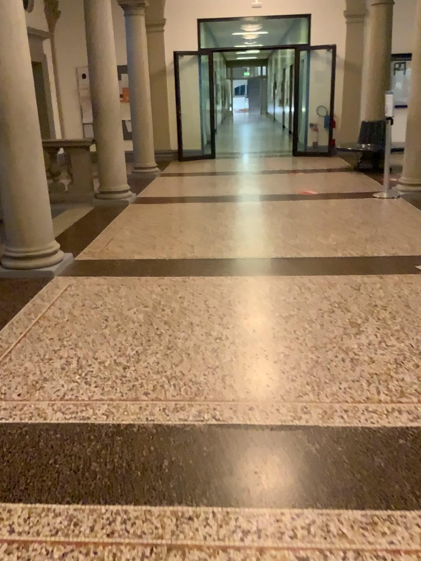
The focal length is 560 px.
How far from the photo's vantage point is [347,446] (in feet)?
7.76

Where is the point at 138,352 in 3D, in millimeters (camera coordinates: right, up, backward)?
(-419, -421, -3249)

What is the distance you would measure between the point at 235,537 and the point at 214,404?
841 millimetres

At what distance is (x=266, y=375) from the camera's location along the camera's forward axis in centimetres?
296

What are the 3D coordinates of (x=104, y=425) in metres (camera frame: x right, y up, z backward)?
(-0.48, -0.67, -2.55)

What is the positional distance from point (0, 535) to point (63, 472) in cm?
35

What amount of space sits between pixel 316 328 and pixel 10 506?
2.12 meters

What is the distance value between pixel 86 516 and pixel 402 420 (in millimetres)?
1431

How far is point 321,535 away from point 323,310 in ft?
6.77

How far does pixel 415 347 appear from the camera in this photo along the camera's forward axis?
323 cm

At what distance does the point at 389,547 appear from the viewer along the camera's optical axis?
185 centimetres

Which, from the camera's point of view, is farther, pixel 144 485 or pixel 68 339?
pixel 68 339

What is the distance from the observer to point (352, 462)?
227 cm

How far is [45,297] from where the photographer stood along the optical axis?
415cm

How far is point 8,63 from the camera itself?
423 cm

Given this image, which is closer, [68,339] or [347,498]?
[347,498]

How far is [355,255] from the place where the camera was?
4862 mm

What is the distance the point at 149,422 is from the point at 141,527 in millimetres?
659

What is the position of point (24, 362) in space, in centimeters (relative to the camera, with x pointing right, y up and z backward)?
(-106, -47, -315)

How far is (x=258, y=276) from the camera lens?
14.8 ft
